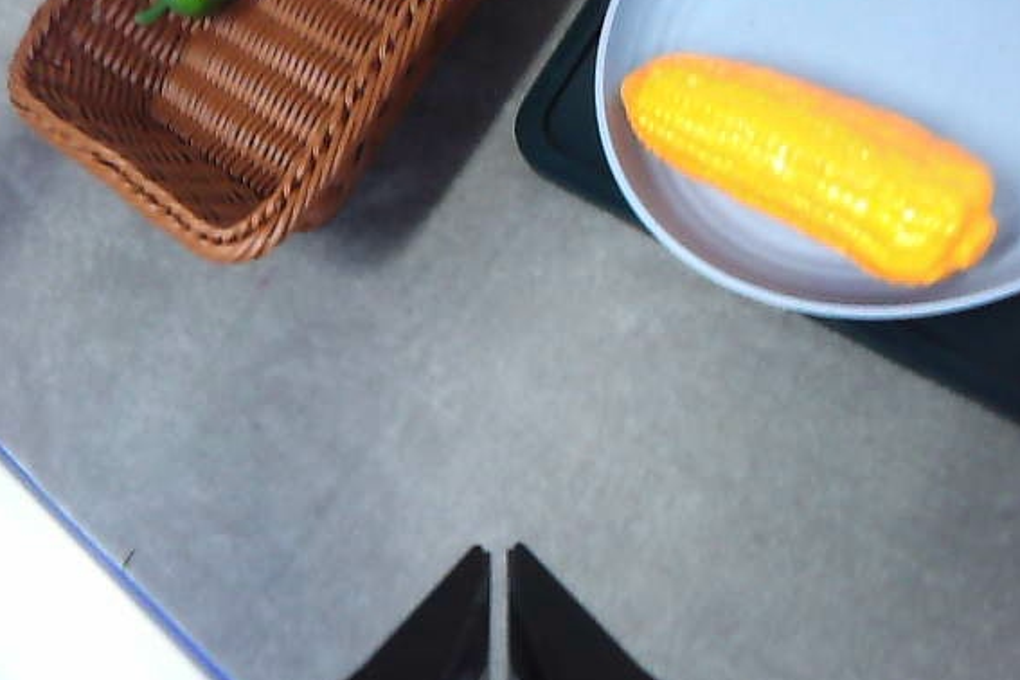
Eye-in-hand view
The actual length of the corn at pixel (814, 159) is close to 133 millimeters.
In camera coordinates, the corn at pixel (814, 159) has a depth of 263 millimeters.
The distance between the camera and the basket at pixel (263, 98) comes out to 393 millimeters.
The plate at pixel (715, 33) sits 329 millimeters from the camera.
